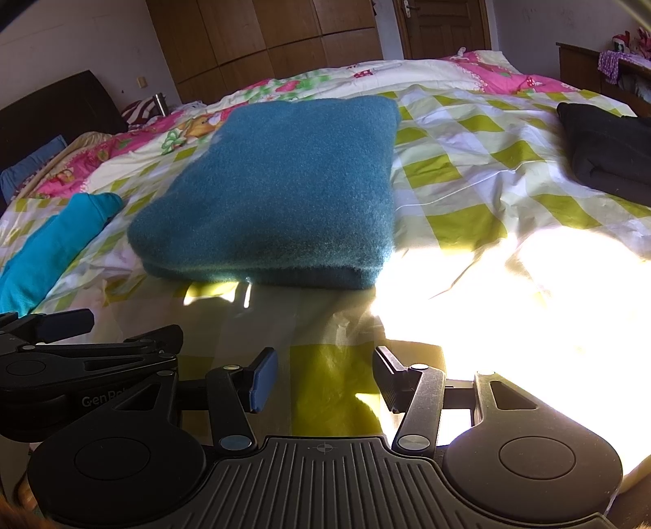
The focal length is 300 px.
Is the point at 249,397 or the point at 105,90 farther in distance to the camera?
the point at 105,90

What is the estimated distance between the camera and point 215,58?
5.761 feet

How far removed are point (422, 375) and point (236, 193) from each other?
0.667ft

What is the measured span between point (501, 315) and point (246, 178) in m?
0.224

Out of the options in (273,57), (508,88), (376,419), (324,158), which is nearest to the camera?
(376,419)

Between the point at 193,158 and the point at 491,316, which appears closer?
the point at 491,316

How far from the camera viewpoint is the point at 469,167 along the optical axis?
0.280 meters

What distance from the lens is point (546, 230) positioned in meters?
0.179

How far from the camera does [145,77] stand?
1522 mm

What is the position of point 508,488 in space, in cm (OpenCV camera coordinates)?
(3.4, 3.9, 3.9)

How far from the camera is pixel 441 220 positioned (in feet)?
0.745

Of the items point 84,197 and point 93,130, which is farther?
point 93,130

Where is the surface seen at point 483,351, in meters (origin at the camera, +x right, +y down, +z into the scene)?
(0.083, 0.037, 0.144)

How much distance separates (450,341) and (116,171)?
0.865 metres

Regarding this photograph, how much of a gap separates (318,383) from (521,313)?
0.123 metres

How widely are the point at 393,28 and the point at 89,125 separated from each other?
2.451m

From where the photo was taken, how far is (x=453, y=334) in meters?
0.157

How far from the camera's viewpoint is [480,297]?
0.545ft

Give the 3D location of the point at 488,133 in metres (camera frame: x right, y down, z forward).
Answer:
(0.210, -0.193, 0.324)

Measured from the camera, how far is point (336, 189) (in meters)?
0.205

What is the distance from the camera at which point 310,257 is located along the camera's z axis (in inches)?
7.35

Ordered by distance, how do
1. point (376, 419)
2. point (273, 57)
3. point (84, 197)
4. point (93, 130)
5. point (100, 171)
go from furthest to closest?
point (273, 57) → point (93, 130) → point (100, 171) → point (84, 197) → point (376, 419)

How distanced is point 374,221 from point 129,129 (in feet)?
5.735
